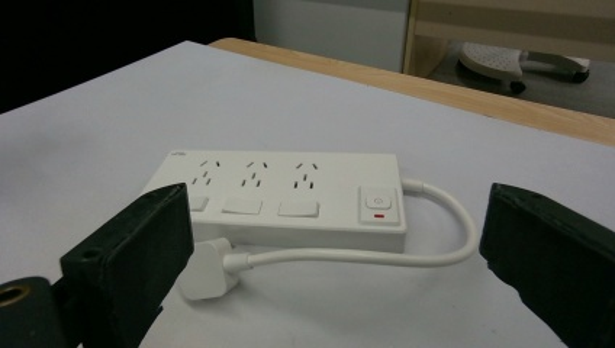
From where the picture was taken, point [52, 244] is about 25.8 centimeters away.
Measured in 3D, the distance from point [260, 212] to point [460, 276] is 14.5 centimeters.
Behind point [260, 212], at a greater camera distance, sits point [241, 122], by 14.3 centimeters.
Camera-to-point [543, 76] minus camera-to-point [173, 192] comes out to 152.9 centimeters.
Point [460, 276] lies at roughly 21.0 centimeters from the camera.
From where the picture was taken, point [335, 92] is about 41.4 centimeters away.
